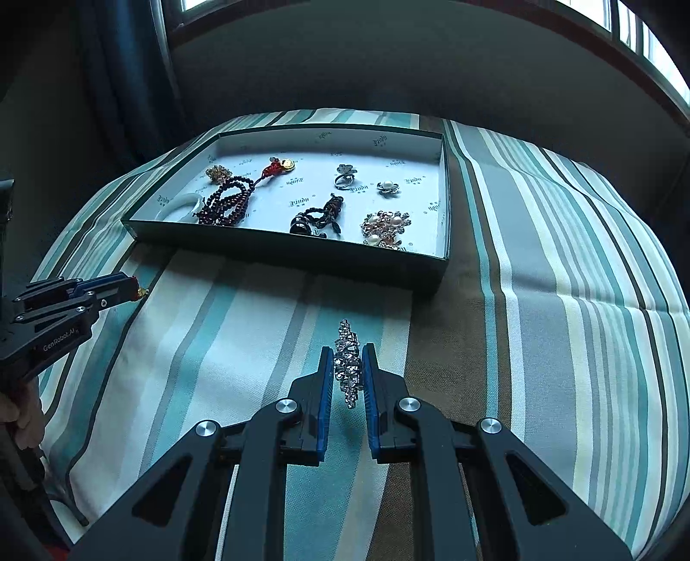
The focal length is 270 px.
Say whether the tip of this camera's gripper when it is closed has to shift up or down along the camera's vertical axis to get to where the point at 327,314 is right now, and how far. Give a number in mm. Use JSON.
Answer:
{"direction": "up", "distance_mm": 21}

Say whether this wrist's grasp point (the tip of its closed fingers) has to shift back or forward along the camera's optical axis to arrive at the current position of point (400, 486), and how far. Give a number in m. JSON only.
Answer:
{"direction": "back", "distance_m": 0.025}

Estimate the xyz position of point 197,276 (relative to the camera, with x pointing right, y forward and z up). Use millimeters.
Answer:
(-125, 194, 10)

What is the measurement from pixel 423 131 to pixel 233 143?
0.273 metres

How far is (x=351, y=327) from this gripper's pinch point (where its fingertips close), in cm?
3.5

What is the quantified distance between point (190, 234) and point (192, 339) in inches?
3.53

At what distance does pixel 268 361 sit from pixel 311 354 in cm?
2.7

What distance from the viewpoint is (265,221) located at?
0.225 metres

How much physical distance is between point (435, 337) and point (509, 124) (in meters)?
0.767

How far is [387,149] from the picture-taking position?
291 mm

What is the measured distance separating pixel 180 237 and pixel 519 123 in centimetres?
85.0

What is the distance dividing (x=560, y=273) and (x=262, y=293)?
0.243 m

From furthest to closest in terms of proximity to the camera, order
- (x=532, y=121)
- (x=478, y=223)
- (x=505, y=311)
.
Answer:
1. (x=532, y=121)
2. (x=478, y=223)
3. (x=505, y=311)

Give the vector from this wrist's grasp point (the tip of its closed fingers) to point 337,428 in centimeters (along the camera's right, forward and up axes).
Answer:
(-0.7, -0.4, -3.6)

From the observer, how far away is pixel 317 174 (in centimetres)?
26.9

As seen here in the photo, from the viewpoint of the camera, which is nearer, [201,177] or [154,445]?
[154,445]

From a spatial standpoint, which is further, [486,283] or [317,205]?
[317,205]

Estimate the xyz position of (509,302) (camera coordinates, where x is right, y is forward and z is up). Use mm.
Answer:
(113, 161, -9)

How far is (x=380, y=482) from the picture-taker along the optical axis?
10.6 cm

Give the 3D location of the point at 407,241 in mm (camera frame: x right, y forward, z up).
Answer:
(46, 200, 37)

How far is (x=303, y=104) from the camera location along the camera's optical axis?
2.192 feet

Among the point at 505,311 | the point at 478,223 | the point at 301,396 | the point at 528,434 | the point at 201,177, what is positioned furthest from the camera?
the point at 201,177

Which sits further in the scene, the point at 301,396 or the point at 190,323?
the point at 190,323

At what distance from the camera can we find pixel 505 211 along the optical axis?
0.225 m

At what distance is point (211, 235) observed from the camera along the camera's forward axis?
7.22 inches

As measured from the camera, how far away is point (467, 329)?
0.153 meters

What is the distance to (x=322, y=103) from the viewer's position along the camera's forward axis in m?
0.655
